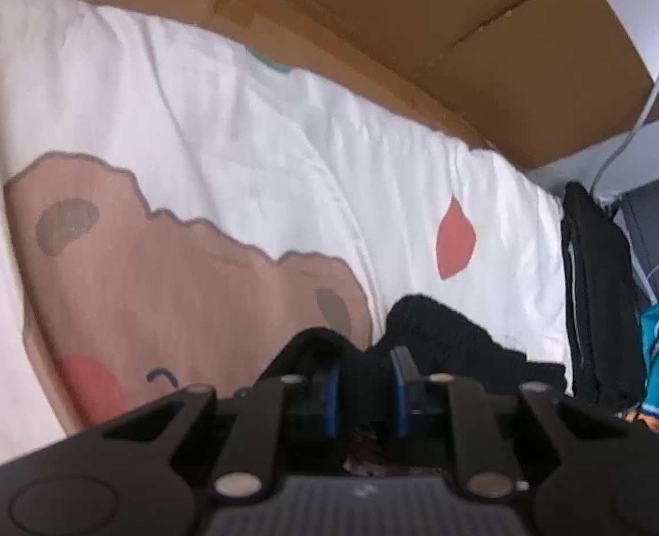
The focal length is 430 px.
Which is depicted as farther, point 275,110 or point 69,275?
point 275,110

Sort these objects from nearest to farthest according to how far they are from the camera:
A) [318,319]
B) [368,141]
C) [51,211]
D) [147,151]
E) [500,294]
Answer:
[51,211], [147,151], [318,319], [368,141], [500,294]

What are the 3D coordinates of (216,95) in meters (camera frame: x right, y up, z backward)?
(-0.068, 0.101, -0.234)

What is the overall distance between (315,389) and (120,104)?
18.2 cm

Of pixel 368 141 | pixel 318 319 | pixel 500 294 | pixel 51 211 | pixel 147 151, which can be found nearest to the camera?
pixel 51 211

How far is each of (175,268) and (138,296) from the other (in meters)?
0.024

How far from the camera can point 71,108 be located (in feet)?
0.587

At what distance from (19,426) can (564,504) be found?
18.2 cm

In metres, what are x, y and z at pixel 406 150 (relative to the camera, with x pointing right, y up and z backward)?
(0.064, 0.098, -0.346)

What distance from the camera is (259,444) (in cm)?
7.3

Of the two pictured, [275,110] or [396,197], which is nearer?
[275,110]

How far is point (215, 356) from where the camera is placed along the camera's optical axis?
20.1cm

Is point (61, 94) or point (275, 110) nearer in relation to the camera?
point (61, 94)

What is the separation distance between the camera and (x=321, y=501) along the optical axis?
0.057 m

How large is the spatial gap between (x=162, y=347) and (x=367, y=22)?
1.085ft

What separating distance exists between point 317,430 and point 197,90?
0.206 m

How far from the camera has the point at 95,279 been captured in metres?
0.173

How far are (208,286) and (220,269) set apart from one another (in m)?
0.011

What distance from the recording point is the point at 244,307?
0.218m

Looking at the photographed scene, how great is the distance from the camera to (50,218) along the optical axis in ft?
0.539

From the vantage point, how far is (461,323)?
0.857 feet

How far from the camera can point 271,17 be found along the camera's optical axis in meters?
0.319

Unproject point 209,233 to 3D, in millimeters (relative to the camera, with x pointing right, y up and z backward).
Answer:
(-62, 18, -215)
